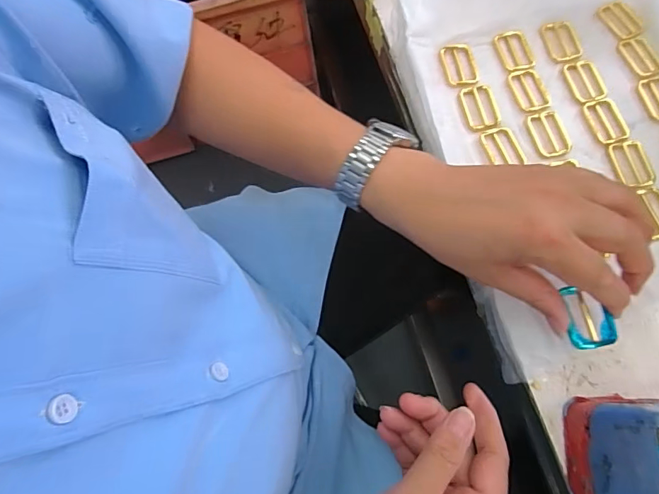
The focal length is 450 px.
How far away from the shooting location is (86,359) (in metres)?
0.191

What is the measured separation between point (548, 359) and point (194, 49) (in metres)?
0.343

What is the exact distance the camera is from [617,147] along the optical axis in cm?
38.2

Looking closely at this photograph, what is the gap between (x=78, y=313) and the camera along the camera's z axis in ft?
0.620

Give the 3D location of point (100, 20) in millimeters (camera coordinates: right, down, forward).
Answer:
(-136, -135, 278)

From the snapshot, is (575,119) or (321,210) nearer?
(575,119)

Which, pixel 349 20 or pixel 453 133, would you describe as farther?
pixel 349 20

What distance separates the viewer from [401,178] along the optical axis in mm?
307

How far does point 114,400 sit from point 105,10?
22.5 cm

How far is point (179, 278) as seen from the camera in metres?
0.242

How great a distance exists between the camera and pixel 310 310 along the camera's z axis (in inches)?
16.93

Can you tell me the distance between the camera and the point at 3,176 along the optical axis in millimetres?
179

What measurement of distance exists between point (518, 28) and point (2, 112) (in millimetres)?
424

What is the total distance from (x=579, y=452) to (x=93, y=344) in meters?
0.299

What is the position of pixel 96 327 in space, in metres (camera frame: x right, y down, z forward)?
(-0.098, 0.034, 0.196)

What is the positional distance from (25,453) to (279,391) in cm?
15.4

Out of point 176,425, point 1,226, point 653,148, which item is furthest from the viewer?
point 653,148

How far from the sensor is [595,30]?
42.9 centimetres

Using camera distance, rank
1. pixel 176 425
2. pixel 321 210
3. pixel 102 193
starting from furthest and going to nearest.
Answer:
1. pixel 321 210
2. pixel 176 425
3. pixel 102 193

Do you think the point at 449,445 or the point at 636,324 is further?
the point at 636,324

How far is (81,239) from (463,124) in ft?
1.049

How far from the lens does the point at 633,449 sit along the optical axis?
0.815ft

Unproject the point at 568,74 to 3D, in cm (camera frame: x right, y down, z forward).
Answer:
(22.5, -16.1, 41.0)
